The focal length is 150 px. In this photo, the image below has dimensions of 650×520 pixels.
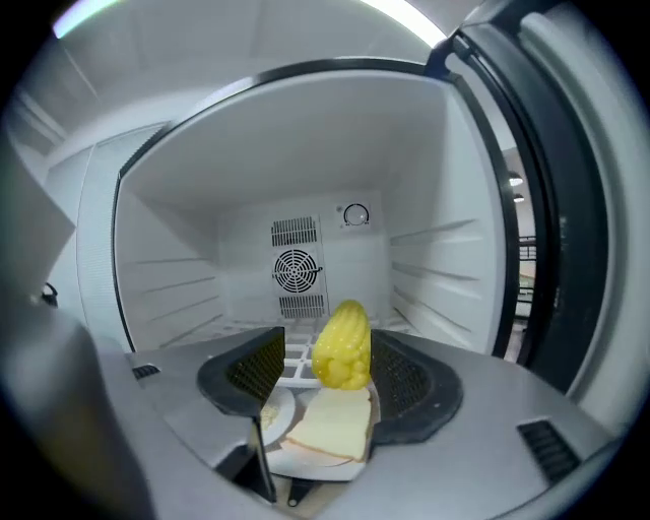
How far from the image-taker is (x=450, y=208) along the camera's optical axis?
100 millimetres

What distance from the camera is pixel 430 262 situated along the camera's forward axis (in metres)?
0.139

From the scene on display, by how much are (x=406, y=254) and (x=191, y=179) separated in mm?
299

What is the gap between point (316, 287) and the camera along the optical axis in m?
0.283

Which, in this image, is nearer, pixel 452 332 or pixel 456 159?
pixel 456 159

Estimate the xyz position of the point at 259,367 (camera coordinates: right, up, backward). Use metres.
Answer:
(-0.033, -0.055, -0.062)

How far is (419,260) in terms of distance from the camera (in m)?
0.159

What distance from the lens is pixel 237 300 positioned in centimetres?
29.8

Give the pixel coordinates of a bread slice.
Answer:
(327,429)

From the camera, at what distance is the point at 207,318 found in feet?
0.790

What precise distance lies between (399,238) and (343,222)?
10.5 centimetres

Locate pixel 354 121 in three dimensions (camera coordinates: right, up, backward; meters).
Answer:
(0.025, 0.117, -0.107)

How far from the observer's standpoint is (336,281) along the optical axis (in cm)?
28.0

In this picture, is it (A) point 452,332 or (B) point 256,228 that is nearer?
(A) point 452,332

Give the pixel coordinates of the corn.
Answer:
(342, 345)

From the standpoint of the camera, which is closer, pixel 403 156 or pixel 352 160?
pixel 403 156

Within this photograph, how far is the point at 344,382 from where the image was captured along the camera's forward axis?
0.295 feet

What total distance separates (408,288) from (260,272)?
0.266 m

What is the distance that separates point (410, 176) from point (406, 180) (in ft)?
0.034
